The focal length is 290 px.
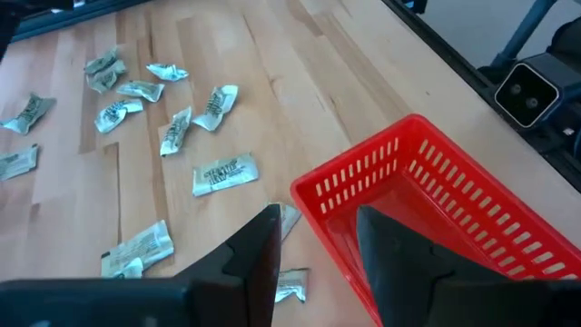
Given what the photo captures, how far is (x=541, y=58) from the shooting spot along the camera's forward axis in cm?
23.3

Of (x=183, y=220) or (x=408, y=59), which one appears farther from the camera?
(x=408, y=59)

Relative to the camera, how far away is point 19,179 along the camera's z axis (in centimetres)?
30.2

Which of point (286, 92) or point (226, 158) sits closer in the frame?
point (226, 158)

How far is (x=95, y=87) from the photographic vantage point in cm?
35.9

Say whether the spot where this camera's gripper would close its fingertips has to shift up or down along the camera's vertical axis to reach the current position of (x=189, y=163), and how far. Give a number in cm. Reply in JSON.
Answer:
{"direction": "up", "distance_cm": 2.1}

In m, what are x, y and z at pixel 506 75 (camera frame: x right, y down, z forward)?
(0.184, -0.078, 0.251)

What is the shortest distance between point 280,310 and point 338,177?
0.338 feet

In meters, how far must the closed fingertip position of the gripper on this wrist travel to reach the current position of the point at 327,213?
0.127

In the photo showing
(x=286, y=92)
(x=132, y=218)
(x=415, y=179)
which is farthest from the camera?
(x=286, y=92)

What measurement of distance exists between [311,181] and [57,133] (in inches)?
12.28

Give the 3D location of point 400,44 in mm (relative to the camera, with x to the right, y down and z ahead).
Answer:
(126, -142, 341)

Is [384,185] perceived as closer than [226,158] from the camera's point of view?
Yes

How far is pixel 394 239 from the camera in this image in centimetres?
7.7

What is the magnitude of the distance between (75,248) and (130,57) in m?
0.257

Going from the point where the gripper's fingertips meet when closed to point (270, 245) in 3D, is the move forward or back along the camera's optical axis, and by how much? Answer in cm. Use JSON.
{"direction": "back", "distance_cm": 3.0}

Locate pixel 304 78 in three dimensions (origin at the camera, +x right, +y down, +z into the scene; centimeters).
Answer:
(1.3, -9.9, 33.1)

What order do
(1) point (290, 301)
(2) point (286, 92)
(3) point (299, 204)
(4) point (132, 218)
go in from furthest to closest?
(2) point (286, 92) → (4) point (132, 218) → (1) point (290, 301) → (3) point (299, 204)

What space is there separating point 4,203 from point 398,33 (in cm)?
46.1

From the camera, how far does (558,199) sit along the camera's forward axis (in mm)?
227

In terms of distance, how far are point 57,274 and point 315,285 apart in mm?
214

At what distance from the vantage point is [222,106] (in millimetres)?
316

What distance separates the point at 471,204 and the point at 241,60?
29.0 centimetres

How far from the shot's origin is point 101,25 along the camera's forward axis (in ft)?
1.448

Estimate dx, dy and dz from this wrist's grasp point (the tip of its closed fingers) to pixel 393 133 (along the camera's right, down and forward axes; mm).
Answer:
(63, -43, 104)

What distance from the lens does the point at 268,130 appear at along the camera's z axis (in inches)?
11.69

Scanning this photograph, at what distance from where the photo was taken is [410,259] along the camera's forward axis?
0.067 metres
